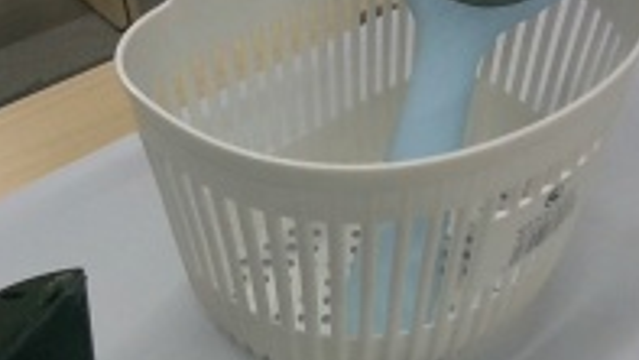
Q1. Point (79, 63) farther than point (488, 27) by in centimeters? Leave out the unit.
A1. 143.1

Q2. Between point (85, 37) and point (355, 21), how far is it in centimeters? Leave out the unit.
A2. 161.0

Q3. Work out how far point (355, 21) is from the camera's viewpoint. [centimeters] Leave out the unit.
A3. 27.4

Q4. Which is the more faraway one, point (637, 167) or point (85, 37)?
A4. point (85, 37)

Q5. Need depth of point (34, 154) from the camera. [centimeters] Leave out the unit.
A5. 36.7

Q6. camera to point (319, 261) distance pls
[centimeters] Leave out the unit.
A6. 20.7

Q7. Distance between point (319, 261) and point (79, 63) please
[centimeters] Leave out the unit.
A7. 158.6

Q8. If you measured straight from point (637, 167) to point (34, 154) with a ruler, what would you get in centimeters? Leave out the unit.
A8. 29.3

